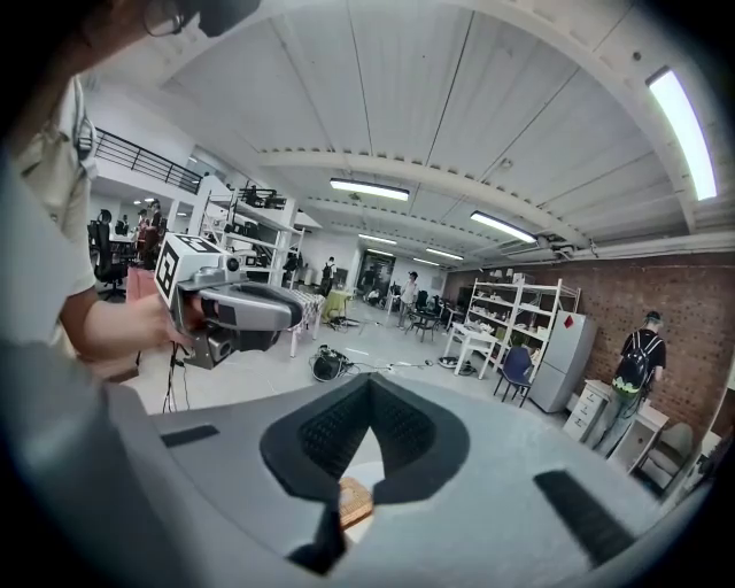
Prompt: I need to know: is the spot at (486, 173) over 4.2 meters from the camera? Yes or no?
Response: no

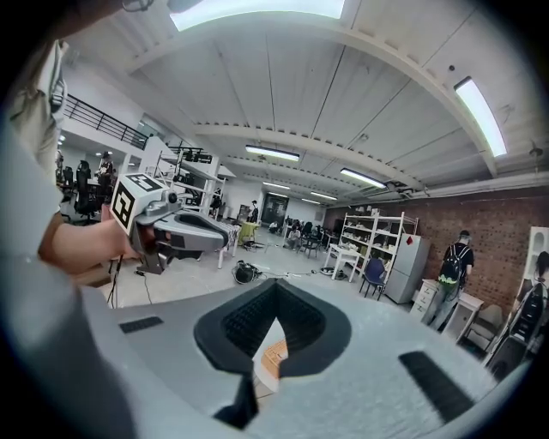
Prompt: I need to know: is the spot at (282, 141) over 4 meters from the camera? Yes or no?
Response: no

